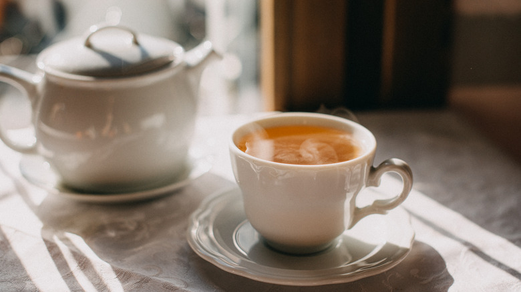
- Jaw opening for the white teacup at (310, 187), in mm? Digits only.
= 86
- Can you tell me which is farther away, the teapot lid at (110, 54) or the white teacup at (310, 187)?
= teapot lid
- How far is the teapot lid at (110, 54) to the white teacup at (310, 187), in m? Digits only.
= 0.180
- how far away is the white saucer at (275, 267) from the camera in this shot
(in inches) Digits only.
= 17.0
